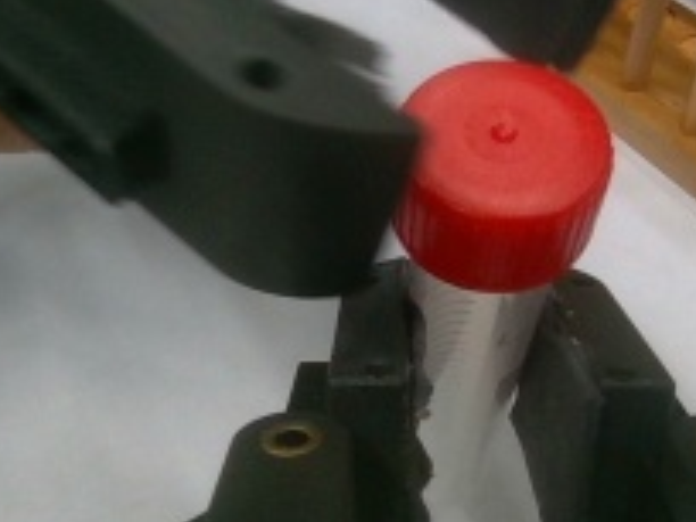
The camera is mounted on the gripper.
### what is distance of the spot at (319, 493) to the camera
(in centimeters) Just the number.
6.1

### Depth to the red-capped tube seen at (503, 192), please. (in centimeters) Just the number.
5.5

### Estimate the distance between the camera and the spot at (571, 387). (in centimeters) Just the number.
7.4

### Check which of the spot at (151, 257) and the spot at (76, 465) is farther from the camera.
spot at (151, 257)

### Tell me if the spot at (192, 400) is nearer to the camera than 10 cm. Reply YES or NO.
NO.

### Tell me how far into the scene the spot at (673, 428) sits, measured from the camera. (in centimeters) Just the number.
7.0

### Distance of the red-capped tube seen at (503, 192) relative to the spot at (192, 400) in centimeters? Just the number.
19.2

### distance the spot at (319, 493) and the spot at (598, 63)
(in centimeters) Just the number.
27.3

